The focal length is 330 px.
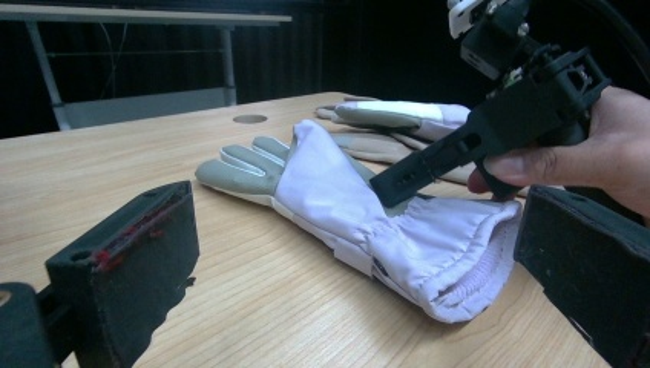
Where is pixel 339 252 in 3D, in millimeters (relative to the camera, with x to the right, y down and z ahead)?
(9, 40, 198)

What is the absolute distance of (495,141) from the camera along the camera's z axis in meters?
0.172

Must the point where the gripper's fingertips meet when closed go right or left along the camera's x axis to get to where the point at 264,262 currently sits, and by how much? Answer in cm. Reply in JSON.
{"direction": "left", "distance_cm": 4.7}

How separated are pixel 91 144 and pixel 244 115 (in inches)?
7.87

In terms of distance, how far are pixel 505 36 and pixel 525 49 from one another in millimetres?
13

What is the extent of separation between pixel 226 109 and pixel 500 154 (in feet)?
1.480

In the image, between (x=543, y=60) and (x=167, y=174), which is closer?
(x=543, y=60)

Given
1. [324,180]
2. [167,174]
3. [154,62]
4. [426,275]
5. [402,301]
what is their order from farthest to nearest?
[154,62]
[167,174]
[324,180]
[402,301]
[426,275]

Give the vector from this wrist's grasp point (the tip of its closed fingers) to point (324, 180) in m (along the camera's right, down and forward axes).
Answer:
(-0.010, -0.010, 0.113)

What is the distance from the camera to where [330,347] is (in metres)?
0.152

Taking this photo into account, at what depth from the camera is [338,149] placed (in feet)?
0.814

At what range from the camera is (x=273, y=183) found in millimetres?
245

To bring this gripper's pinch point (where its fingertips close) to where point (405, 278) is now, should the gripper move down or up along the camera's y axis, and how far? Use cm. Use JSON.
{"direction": "down", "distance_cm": 3.8}

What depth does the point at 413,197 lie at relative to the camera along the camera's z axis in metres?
0.224

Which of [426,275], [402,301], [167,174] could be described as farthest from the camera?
[167,174]

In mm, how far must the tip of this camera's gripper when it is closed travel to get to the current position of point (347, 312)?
82

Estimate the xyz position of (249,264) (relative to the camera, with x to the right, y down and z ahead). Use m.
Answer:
(-0.046, 0.049, 0.202)

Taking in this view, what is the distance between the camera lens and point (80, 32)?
109.9 cm

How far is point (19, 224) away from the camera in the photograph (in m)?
0.230

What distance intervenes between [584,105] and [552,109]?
14 millimetres

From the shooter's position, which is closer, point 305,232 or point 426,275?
point 426,275

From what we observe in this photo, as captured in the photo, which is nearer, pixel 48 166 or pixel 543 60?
pixel 543 60

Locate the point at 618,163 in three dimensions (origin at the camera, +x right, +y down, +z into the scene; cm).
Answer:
(14.1, -1.0, 15.9)

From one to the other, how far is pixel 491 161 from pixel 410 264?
0.241 ft

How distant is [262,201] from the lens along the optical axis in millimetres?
245

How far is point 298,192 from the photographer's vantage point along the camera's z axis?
223mm

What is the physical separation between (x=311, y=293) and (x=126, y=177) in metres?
0.222
